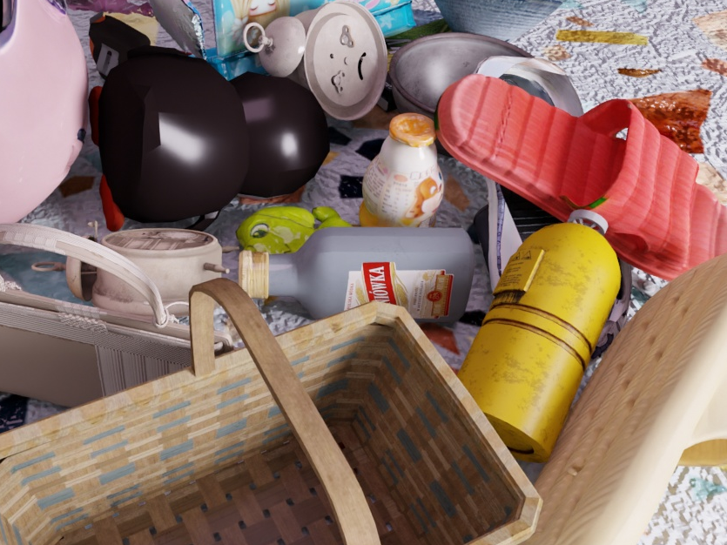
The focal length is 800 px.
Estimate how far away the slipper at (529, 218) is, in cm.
61.9
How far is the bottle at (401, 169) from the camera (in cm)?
61.7
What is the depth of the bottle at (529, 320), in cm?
51.3
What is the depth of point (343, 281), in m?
0.546
